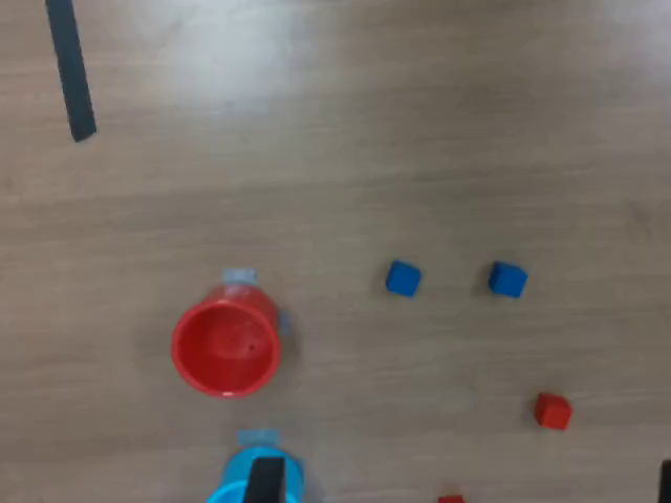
1. What is the direct line distance between the red cup at (224, 340) and the blue cube at (404, 277)? In mm, please. Number only.
189
2. In the real world, how wide is the blue cube at (404, 277)? In mm, please. Number only.
30
3. How far is the red cup at (224, 340) from where the picture was taken? In mm, please. Number only.
633
